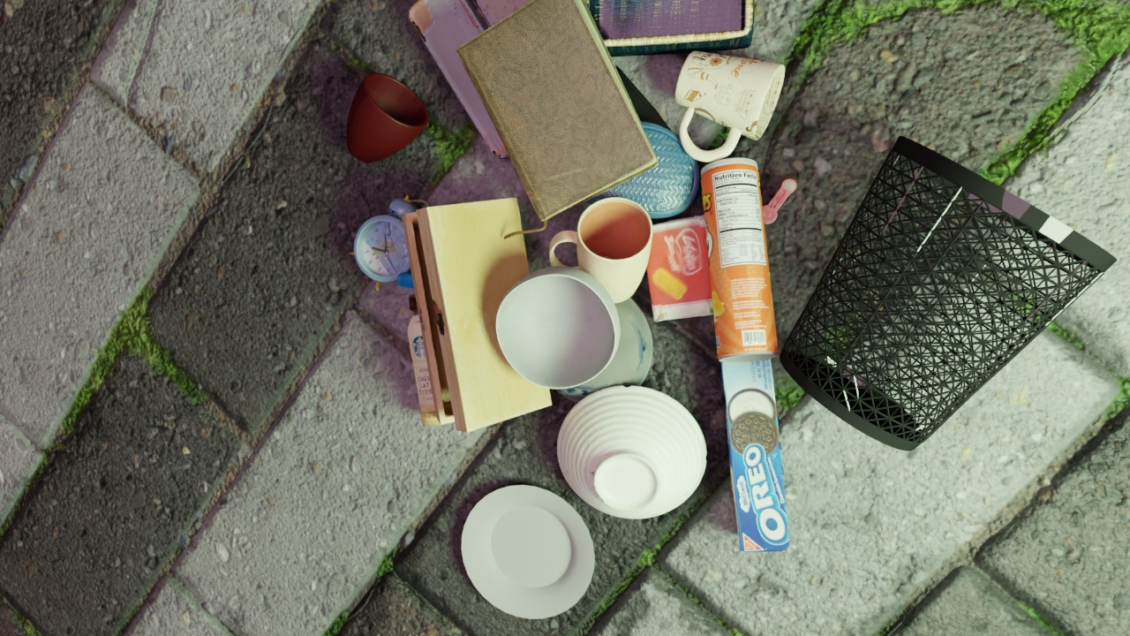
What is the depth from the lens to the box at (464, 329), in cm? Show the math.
Edges: (455, 204), (492, 425)
Actual size across the line of sight ≈ 25.7 cm
Size in pixels = √((492 − 455)² + (425 − 204)²) = 224 px
Focal length ≈ 810 px
Distance = focal length × actual size ÷ size in pixels = 810 × 25.7 ÷ 224 = 92.9 cm
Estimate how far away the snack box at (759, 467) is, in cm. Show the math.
Edges: (746, 361), (764, 551)
Actual size across the line of sight ≈ 21.6 cm
Size in pixels = √((764 − 746)² + (551 − 361)²) = 191 px
Distance = focal length × actual size ÷ size in pixels = 810 × 21.6 ÷ 191 = 91.6 cm
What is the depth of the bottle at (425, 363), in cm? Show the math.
Edges: (412, 315), (447, 424)
Actual size across the line of sight ≈ 14.2 cm
Size in pixels = √((447 − 412)² + (424 − 315)²) = 114 px
Distance = focal length × actual size ÷ size in pixels = 810 × 14.2 ÷ 114 = 100.9 cm
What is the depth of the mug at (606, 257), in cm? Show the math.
Edges: (553, 236), (638, 288)
Actual size across the line of sight ≈ 11.0 cm
Size in pixels = √((638 − 553)² + (288 − 236)²) = 100 px
Distance = focal length × actual size ÷ size in pixels = 810 × 11.0 ÷ 100 = 89.1 cm
